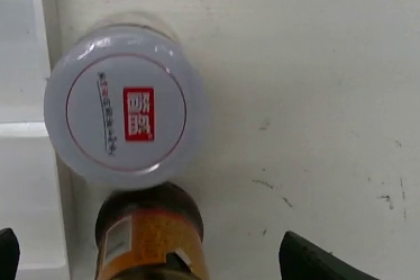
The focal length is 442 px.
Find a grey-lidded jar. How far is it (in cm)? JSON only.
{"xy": [127, 111], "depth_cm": 16.2}
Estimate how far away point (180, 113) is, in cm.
16.3
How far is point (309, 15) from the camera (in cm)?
24.0
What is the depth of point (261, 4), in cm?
23.7
